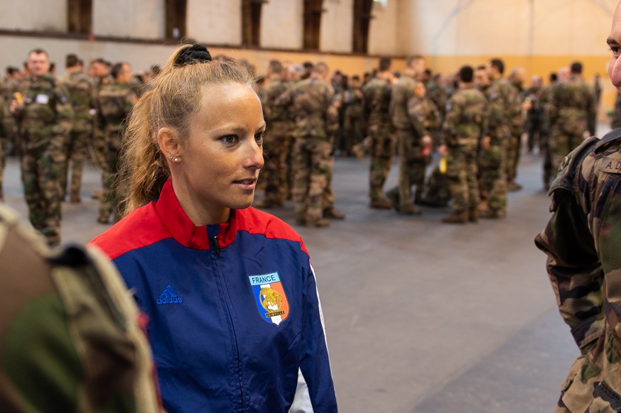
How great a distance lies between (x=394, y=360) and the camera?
5.27 meters

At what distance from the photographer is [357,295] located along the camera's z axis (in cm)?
683

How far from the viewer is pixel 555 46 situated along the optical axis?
1019 inches

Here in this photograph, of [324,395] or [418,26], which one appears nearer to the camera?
[324,395]

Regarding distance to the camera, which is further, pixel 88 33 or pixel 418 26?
pixel 418 26

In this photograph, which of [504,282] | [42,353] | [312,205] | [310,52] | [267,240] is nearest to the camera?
[42,353]

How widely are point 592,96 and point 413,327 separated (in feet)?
27.6

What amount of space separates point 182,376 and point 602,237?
1029mm

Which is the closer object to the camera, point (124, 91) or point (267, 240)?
point (267, 240)

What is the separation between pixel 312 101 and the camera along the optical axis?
10105mm

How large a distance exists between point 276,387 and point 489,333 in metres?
4.32

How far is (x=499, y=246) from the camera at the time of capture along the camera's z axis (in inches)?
361

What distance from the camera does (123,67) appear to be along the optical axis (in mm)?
11550

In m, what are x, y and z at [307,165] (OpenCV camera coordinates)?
(-0.05, -0.47, 10.21)

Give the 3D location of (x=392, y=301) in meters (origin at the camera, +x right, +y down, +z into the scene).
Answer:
(0.61, 0.73, 6.68)

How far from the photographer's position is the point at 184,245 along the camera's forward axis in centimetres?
185

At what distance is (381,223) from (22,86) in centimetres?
439

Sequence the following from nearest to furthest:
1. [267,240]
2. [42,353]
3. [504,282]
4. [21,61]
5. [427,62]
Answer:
[42,353] < [267,240] < [504,282] < [21,61] < [427,62]

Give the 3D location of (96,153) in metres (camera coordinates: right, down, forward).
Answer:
(-3.26, -0.80, 13.10)

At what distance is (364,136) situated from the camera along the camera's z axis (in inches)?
707

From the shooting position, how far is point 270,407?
1.82m

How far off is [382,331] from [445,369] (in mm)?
797

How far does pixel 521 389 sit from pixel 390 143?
727cm
